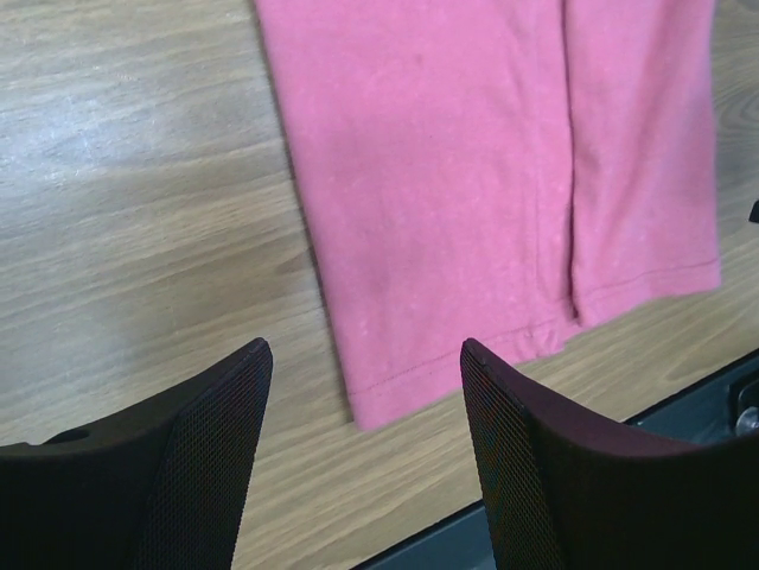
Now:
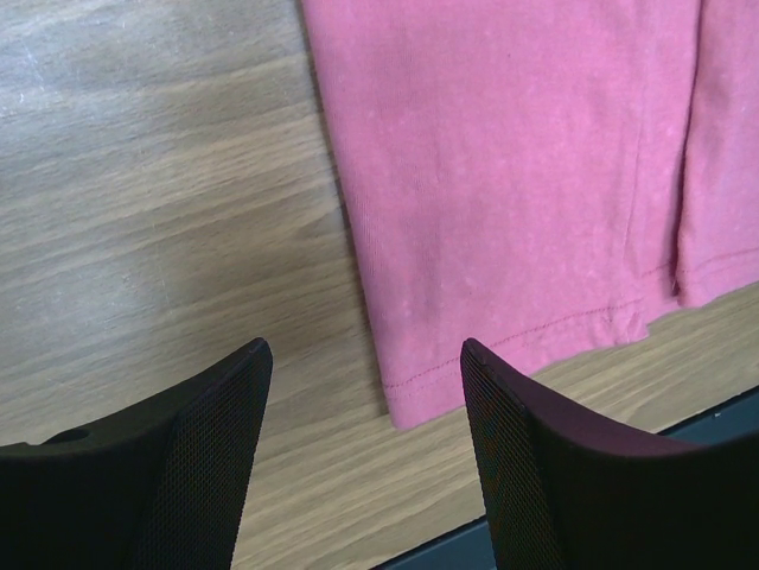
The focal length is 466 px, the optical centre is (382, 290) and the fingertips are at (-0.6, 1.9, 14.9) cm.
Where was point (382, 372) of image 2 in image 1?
[347, 381]
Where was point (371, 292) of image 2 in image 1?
[335, 315]
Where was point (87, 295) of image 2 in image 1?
[111, 319]
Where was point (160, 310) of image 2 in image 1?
[169, 331]
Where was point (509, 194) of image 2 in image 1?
[439, 237]
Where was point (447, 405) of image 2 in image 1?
[402, 411]
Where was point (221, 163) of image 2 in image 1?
[219, 216]
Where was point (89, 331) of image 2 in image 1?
[110, 350]
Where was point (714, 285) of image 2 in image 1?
[603, 309]
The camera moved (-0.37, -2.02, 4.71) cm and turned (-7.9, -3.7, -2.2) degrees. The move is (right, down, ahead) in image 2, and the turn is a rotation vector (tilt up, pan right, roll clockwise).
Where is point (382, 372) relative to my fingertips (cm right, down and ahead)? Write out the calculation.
Match in image 1: (347, 381)
Lens distortion: small
Corrected for the turn = (347, 381) rotated by (7.9, 3.7, 2.2) degrees = (375, 315)
Parallax in y = 315 − 372 = -57 px
Pixels from centre = 315 − 290 = 25 px
Depth = (focal length × move down − pixels from centre × move ahead) / parallax = (466 × (-2.02) − 25 × 4.71) / (-57) = (-941.32 − 117.75) / (-57) = -1059.07 / (-57) = 18.6 cm
Right of the camera = (x − centre x) × depth / focal length = (382 − 382) × 18.6 / 466 = 0.0 cm
Down from the camera = (y − centre y) × depth / focal length = (372 − 290) × 18.6 / 466 = 3.3 cm
From the fingertips = (right, down, depth) − fingertips = (0.0, 3.3, 18.6) − (-0.6, 1.9, 14.9) = (0.6, 1.4, 3.7) cm
Would the fingertips close on that exact spot? no
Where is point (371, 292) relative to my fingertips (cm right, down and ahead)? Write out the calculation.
Match in image 1: (335, 315)
Lens distortion: small
Corrected for the turn = (335, 315) rotated by (7.9, 3.7, 2.2) degrees = (366, 249)
Parallax in y = 249 − 292 = -43 px
Pixels from centre = 249 − 290 = -41 px
Depth = (focal length × move down − pixels from centre × move ahead) / parallax = (466 × (-2.02) − (-41) × 4.71) / (-43) = (-941.32 − (-193.11)) / (-43) = -748.21 / (-43) = 17.4 cm
Right of the camera = (x − centre x) × depth / focal length = (371 − 382) × 17.4 / 466 = -0.4 cm
Down from the camera = (y − centre y) × depth / focal length = (292 − 290) × 17.4 / 466 = 0.1 cm
From the fingertips = (right, down, depth) − fingertips = (-0.4, 0.1, 17.4) − (-0.6, 1.9, 14.9) = (0.2, -1.8, 2.5) cm
Would the fingertips close on that exact spot? no
